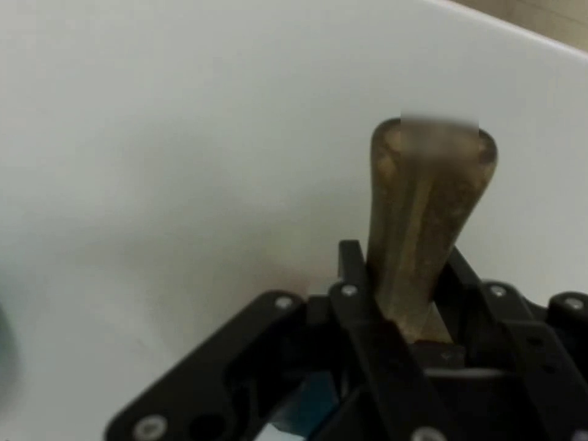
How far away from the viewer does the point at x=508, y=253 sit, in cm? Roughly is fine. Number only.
22
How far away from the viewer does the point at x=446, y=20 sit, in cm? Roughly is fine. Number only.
17
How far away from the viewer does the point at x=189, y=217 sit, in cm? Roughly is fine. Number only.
24
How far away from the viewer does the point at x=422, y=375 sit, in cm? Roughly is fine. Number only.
9
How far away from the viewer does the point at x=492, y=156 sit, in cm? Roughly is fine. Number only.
11
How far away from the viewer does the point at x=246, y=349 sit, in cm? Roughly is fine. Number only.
10
